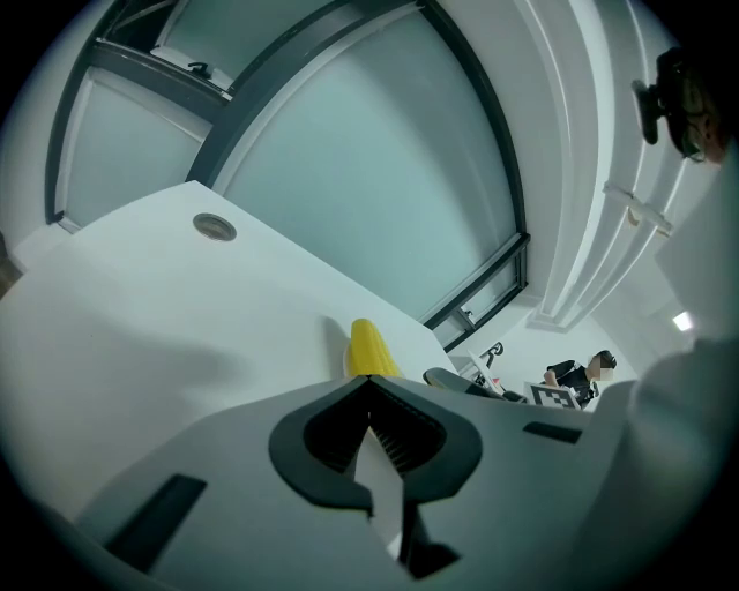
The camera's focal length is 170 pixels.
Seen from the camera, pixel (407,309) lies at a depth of 1203 millimetres.
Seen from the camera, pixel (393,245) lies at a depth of 802 millimetres.
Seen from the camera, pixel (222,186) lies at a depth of 397 millimetres.
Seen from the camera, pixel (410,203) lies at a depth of 683 millimetres.
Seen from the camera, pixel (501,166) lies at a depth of 651 millimetres.
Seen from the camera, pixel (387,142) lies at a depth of 493 millimetres.
